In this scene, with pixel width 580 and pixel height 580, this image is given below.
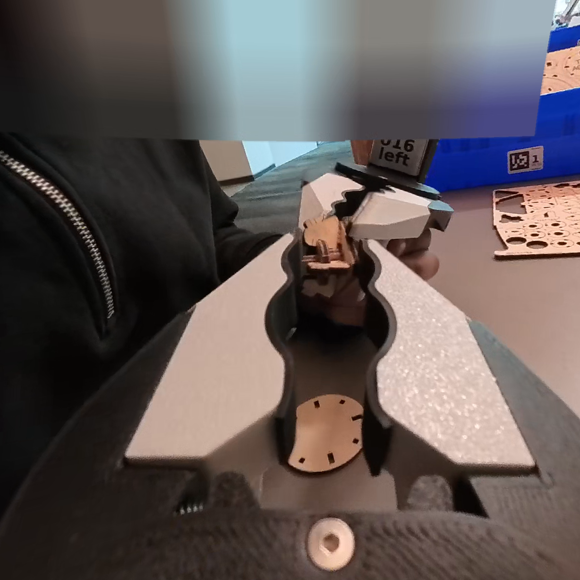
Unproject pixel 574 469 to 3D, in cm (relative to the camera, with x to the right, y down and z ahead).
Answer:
(4.6, 2.8, 5.9)

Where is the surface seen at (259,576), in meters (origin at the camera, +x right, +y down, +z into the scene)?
(-0.003, 0.034, 0.049)

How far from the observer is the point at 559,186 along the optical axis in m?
0.42

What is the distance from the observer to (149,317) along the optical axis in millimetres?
277

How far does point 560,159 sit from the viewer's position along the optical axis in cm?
43.6

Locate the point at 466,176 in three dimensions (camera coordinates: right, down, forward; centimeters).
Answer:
(23.7, -15.4, 48.8)

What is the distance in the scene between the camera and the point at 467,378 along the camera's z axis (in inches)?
2.95

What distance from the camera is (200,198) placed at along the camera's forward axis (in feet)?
1.07

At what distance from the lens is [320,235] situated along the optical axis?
0.15 meters

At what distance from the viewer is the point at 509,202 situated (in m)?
0.42

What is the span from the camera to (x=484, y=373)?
0.08 metres

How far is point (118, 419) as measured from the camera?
7.5 cm
